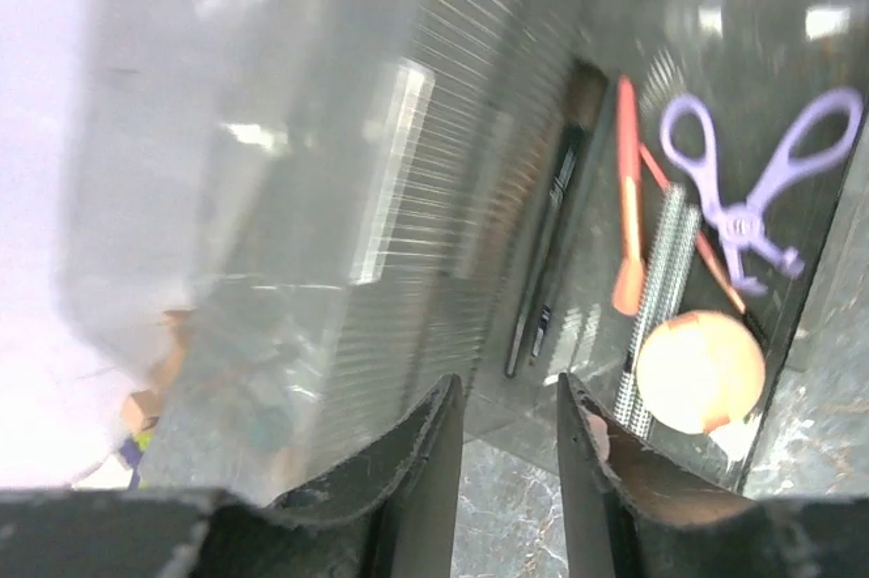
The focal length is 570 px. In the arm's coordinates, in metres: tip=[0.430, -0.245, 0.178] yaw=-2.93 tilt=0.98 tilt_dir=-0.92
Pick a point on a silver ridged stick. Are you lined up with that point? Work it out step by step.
Silver ridged stick: pixel (673, 290)
Going straight down, the gripper lands at: (666, 346)
Gap right in the image ≈ 0.000 m
Gap up in the image ≈ 0.027 m
Image right, in the arm's axes = (cos(yaw), sin(yaw)) = (cos(-2.93), sin(-2.93)) = (-0.978, -0.210)
Image up, in the arm's axes = (-sin(yaw), cos(yaw)) = (0.210, -0.978)
Move = gap right × image right + gap up × image up = 0.000 × (-0.978, -0.210) + 0.027 × (0.210, -0.978) = (0.006, -0.026) m
Goal = tip + move = (0.430, -0.245) + (0.006, -0.026) = (0.436, -0.271) m
Distance to move = √(0.006² + (-0.026)²) = 0.027 m
Lined up (within 0.02 m)? 0.027 ≥ 0.02, so no
